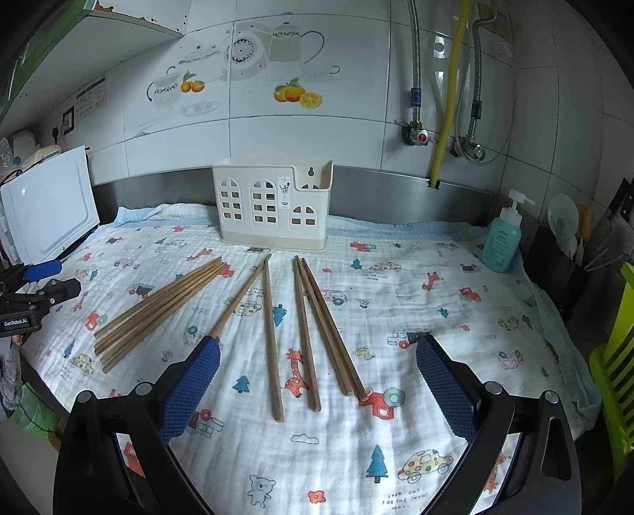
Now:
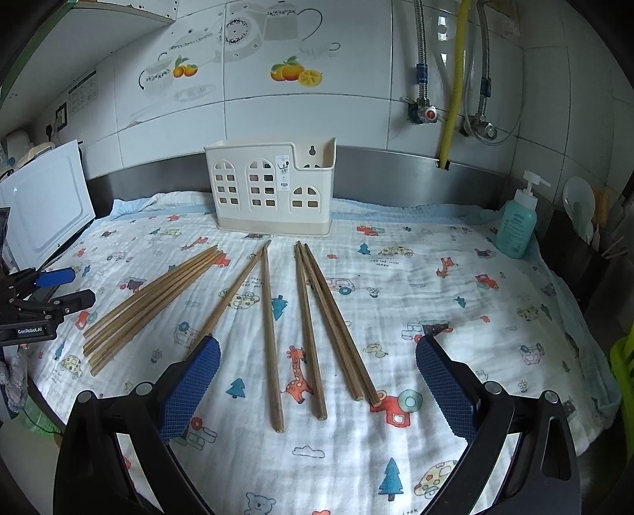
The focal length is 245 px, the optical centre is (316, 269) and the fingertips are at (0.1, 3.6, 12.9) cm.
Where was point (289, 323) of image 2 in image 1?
[288, 329]
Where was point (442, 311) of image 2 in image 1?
[426, 320]
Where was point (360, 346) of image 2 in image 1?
[350, 350]
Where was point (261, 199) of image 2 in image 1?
[263, 216]
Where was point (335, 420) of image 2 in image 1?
[327, 412]
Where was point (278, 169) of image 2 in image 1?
[279, 189]
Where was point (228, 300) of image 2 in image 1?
[233, 307]
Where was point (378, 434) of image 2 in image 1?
[365, 425]
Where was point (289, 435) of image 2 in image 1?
[288, 425]
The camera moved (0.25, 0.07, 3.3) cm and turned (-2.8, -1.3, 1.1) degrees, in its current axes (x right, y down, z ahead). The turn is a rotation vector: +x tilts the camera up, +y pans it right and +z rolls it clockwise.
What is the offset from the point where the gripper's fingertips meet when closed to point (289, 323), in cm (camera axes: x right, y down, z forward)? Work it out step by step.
In image 1: (288, 329)
Lens distortion: small
With the camera's turn undone = (288, 329) rotated by (2.8, 1.3, -1.1) degrees = (295, 317)
Parallax in x = 295 − 289 = 6 px, too small to triangulate
Depth by eye ≈ 23.5 cm
Right of the camera ≈ -2.7 cm
Down from the camera ≈ 5.3 cm
From the fingertips = (right, down, depth) − fingertips = (-2.7, 5.3, 23.5) − (0.1, 3.6, 12.9) = (-2.8, 1.7, 10.6) cm
Between the fingers? no
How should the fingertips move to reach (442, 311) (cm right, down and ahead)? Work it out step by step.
In image 1: (426, 320)
Lens distortion: too large to triangulate
Depth by eye ≈ 24.5 cm
Right of the camera ≈ 14.1 cm
Down from the camera ≈ 4.6 cm
From the fingertips = (right, down, depth) − fingertips = (14.1, 4.6, 24.5) − (0.1, 3.6, 12.9) = (14.0, 1.0, 11.6) cm
Between the fingers? no
